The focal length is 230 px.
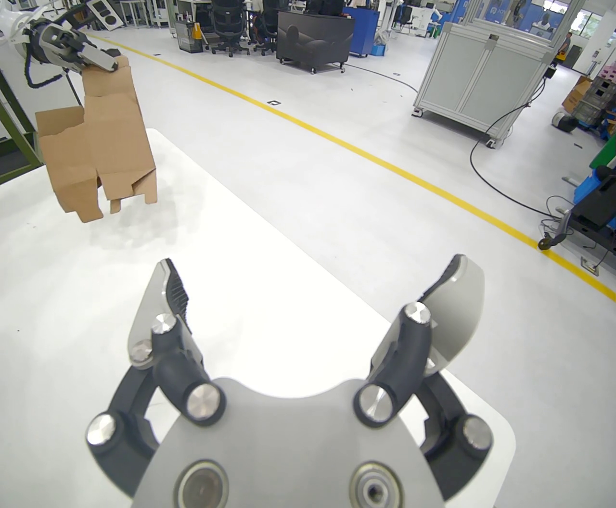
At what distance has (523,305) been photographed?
1.070 metres

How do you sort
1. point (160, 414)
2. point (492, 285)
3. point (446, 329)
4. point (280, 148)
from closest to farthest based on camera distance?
point (446, 329)
point (160, 414)
point (492, 285)
point (280, 148)

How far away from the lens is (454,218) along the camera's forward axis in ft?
4.768

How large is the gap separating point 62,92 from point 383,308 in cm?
196.2

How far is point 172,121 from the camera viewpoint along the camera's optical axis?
1.935 m

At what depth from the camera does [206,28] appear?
329.3 centimetres

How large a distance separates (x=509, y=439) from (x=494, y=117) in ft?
9.283

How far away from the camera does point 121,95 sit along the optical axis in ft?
1.082

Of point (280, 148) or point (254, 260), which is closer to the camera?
point (254, 260)

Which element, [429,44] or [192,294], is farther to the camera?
[429,44]

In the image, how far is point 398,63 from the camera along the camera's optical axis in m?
4.026

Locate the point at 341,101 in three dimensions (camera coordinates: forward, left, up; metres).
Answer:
(2.552, -0.498, 1.592)

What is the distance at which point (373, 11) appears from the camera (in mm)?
3449

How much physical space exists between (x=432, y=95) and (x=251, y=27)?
3.181 metres

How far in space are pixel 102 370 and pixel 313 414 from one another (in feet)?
1.186

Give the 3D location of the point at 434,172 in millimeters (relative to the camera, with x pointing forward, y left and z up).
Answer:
(1789, -1094, 561)

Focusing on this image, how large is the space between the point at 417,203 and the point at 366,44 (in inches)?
155.71

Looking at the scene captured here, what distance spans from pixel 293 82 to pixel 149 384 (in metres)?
3.423

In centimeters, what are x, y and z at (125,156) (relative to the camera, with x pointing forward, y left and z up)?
(33.8, 25.9, 12.9)

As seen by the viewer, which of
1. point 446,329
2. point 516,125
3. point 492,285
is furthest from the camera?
point 516,125

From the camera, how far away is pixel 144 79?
100.41 inches

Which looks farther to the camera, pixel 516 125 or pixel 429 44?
pixel 429 44

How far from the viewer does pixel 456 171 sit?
1.838m
